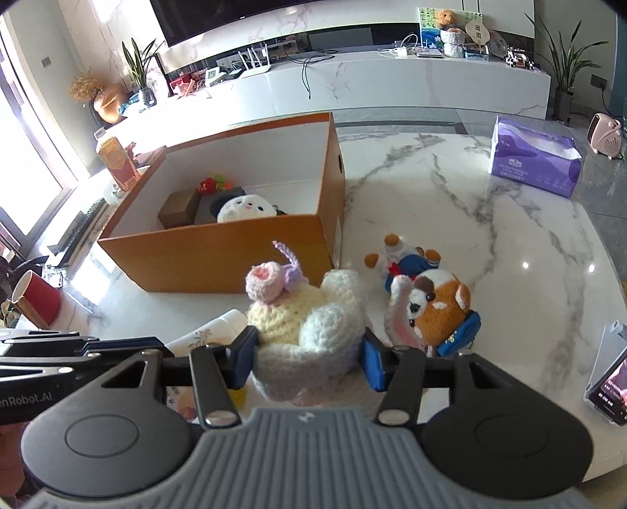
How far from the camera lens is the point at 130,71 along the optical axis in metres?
1.625

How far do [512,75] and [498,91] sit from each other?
0.477ft

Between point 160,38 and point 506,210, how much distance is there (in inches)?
91.04

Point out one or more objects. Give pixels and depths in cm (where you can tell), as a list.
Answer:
- pink hat (310, 325): 11.6 cm
- stand (604, 357)
- purple tissue pack (535, 157): 31.8 cm
- red cup (35, 300)

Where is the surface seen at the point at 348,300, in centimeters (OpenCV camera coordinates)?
(1.7, 1.6, 12.4)

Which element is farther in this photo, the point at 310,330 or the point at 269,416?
the point at 310,330

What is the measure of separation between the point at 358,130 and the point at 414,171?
1.073 m

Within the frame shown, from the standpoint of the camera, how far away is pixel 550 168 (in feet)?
1.022

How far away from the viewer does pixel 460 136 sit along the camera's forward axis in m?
0.476

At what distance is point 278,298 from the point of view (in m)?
0.135

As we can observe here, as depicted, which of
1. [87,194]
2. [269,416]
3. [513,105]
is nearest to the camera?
[269,416]

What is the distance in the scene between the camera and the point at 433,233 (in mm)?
348

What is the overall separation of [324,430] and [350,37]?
202.7 cm

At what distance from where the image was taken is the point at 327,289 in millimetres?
131

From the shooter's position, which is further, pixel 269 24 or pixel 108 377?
pixel 269 24

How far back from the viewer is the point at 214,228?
263 millimetres

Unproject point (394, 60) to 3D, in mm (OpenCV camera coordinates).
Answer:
(458, -1094, 1253)

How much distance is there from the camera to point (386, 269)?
290 mm
